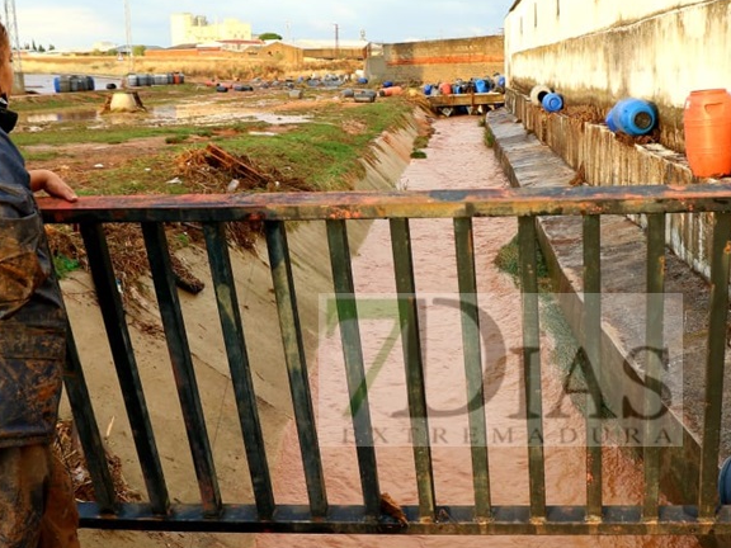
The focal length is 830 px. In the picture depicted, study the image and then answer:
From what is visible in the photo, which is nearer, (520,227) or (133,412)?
(520,227)

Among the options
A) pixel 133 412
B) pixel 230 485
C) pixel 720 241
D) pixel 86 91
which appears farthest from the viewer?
pixel 86 91

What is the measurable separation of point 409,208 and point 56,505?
122 cm

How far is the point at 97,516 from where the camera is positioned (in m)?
2.79

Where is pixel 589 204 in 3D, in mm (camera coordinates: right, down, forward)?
(602, -186, 2168)

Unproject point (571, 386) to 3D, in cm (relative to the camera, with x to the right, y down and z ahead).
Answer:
(192, 104, 753)

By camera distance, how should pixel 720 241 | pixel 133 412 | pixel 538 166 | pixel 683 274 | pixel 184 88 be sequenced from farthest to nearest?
pixel 184 88 > pixel 538 166 > pixel 683 274 > pixel 133 412 > pixel 720 241

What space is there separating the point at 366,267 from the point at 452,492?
21.2ft

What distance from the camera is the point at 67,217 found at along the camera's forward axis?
8.05 ft

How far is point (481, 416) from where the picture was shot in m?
2.40

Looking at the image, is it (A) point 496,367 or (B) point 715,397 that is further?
(A) point 496,367

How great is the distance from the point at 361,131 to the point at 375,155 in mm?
2909

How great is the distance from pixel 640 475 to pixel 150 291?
4.29 metres

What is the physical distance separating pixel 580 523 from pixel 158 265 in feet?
4.79

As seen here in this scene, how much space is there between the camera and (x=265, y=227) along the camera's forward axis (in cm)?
248

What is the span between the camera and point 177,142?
15857 millimetres

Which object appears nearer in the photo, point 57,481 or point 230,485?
point 57,481

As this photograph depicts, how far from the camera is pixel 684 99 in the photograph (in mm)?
9538

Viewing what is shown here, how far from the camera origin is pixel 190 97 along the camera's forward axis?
139 feet

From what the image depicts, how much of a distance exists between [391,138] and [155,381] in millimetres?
18239

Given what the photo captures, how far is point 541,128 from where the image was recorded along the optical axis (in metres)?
22.0

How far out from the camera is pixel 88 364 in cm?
597

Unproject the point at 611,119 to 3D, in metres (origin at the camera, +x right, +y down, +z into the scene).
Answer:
(3.46, -2.17, 11.33)
